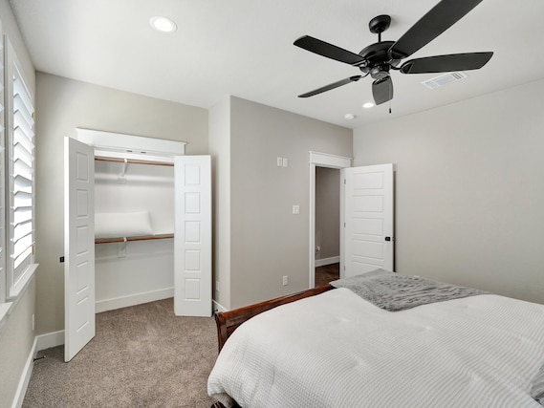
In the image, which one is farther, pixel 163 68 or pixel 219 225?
pixel 219 225

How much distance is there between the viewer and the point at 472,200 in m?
3.19

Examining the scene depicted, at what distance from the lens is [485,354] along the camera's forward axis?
120 cm

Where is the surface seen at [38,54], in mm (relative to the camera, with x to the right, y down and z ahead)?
(-2045, -1308, 2236)

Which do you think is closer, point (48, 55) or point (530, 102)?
point (48, 55)

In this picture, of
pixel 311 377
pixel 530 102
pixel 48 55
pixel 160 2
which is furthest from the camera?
pixel 530 102

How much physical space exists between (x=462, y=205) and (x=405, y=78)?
176 centimetres

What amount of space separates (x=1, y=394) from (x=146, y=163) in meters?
2.40

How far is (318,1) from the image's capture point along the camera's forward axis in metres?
1.66

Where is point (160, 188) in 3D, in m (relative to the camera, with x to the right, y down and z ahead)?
(-1.54, -0.21, 3.53)

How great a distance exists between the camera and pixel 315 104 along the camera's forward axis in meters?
3.44

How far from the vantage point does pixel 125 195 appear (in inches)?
130

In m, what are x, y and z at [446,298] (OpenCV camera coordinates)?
(1.28, 0.69, 1.90)

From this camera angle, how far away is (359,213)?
4186mm

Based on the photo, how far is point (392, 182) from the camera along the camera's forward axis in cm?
386

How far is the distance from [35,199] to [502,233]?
4.95m

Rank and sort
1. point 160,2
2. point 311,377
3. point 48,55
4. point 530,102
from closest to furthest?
point 311,377 → point 160,2 → point 48,55 → point 530,102

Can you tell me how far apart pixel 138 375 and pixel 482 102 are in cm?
457

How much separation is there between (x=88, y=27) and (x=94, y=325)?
2701 mm

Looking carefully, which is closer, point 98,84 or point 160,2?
point 160,2

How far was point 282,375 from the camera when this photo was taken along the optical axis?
115 centimetres

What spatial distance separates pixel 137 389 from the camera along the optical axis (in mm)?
1928

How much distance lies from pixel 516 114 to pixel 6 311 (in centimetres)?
464
